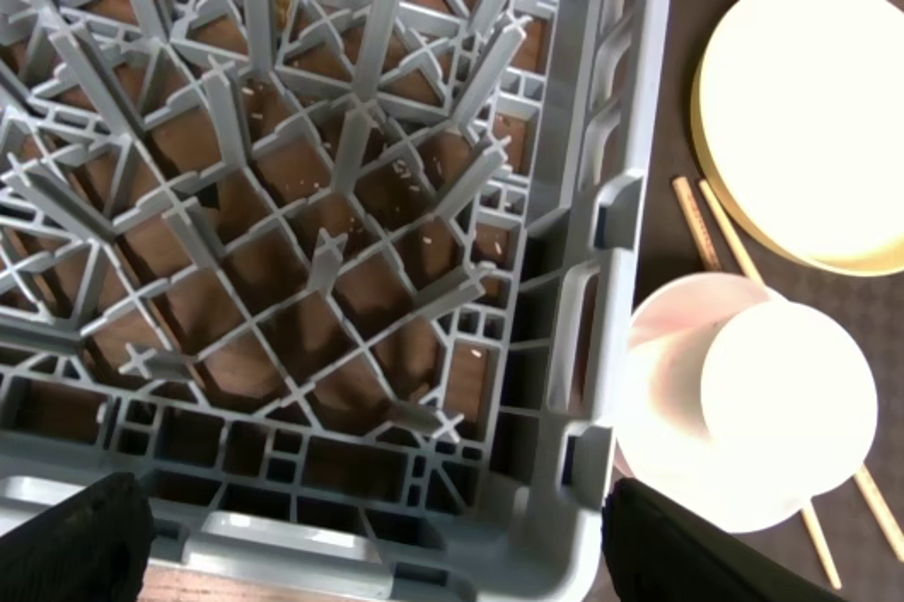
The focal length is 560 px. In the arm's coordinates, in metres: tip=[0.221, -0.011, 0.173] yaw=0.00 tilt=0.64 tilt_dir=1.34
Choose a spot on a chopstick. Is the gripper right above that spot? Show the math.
Chopstick: at (867, 485)
Where the gripper would land: (313, 437)
Offset right in the picture ≈ 0.315 m
Offset up in the picture ≈ -0.029 m
Picture right, in the arm's axes = (cos(yaw), sin(yaw)) = (cos(0.00), sin(0.00)) = (1.000, 0.000)
Picture up, in the arm's axes = (-sin(yaw), cos(yaw)) = (0.000, 1.000)
Move = offset right × picture right + offset up × picture up = 0.315 × (1.000, 0.000) + (-0.029) × (0.000, 1.000) = (0.315, -0.029) m
Target = tip + move = (0.221, -0.011) + (0.315, -0.029) = (0.536, -0.040) m
Distance to move = √(0.315² + (-0.029)²) = 0.316 m
Lined up (within 0.02 m)? 0.316 ≥ 0.02, so no
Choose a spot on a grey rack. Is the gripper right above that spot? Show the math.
Grey rack: at (70, 324)
Where the gripper would land: (313, 437)
Offset right in the picture ≈ -0.112 m
Offset up in the picture ≈ 0.050 m
Picture right, in the arm's axes = (cos(yaw), sin(yaw)) = (cos(0.00), sin(0.00)) = (1.000, 0.000)
Picture up, in the arm's axes = (-sin(yaw), cos(yaw)) = (0.000, 1.000)
Move = offset right × picture right + offset up × picture up = -0.112 × (1.000, 0.000) + 0.050 × (0.000, 1.000) = (-0.112, 0.050) m
Target = tip + move = (0.221, -0.011) + (-0.112, 0.050) = (0.109, 0.039) m
Distance to move = √((-0.112)² + 0.050²) = 0.123 m
Lined up (within 0.02 m)? 0.123 ≥ 0.02, so no
